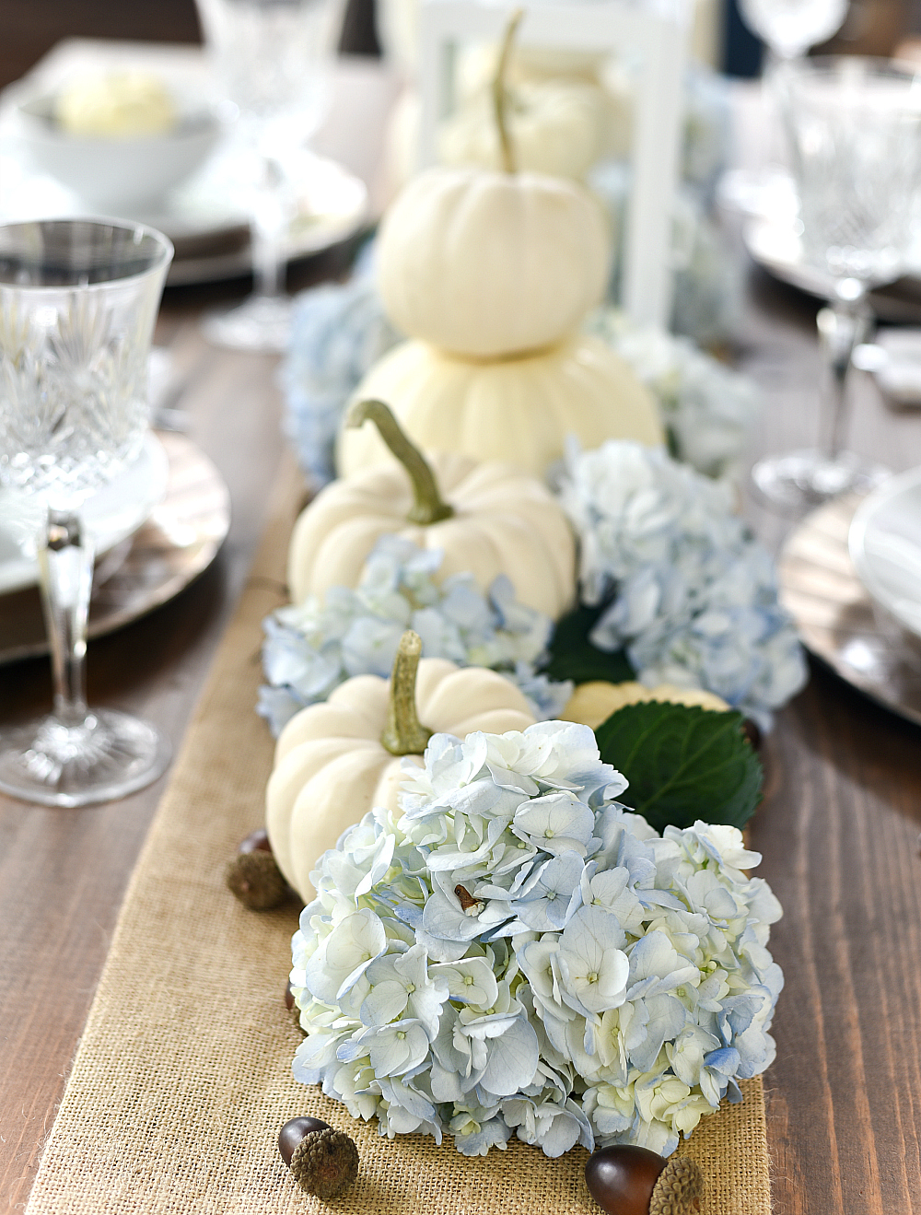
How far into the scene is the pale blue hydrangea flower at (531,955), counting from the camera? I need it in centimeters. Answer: 64.7 cm
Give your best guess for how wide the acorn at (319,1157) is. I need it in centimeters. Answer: 2.3 cm
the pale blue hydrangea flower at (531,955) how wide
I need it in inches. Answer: 6.5 in
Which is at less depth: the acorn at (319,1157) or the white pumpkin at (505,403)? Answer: The acorn
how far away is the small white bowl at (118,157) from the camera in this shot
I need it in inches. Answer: 50.3 in
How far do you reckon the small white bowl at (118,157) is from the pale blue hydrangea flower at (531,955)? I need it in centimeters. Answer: 79.3 cm
